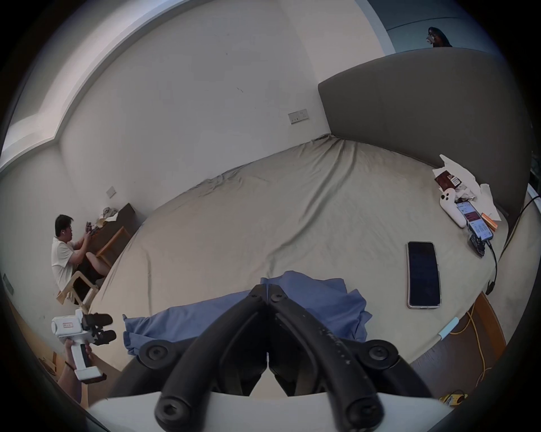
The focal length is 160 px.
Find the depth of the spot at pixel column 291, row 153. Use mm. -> around 1159 millimetres
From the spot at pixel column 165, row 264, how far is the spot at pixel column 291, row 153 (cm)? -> around 108.6 centimetres
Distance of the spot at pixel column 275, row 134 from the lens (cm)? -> around 128.3 centimetres
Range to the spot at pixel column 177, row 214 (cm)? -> around 99.2 centimetres
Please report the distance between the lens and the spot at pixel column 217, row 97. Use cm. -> around 104.7 centimetres
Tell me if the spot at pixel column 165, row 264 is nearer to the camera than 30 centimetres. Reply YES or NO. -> NO
